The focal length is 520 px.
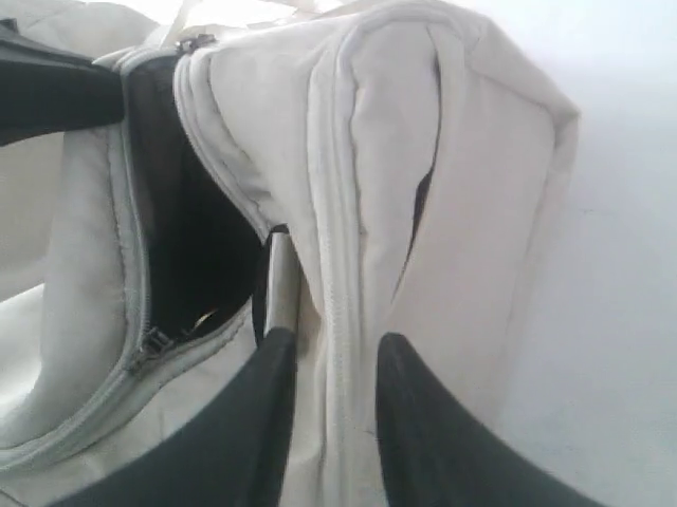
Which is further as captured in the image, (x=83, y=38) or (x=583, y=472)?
(x=83, y=38)

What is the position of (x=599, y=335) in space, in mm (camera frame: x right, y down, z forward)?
(152, 60, 305)

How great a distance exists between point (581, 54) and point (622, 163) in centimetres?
9.1

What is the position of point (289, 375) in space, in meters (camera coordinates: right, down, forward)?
(-0.010, 0.029, 0.106)

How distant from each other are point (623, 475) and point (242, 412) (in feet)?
0.901

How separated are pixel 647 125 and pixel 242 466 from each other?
361 millimetres

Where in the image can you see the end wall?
[465,211]

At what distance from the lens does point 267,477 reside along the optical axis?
0.085 metres

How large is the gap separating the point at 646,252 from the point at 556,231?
50mm

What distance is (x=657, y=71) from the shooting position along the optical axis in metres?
0.353

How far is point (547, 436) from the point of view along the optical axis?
0.962ft

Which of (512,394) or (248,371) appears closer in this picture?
(248,371)

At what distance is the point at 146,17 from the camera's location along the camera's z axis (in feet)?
1.636

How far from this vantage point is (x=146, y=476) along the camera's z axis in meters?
0.064

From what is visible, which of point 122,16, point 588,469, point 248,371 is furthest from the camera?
point 122,16

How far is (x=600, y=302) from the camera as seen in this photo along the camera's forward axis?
12.24 inches

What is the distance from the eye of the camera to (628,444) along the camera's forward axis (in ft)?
0.922

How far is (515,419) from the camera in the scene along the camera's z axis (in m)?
0.296
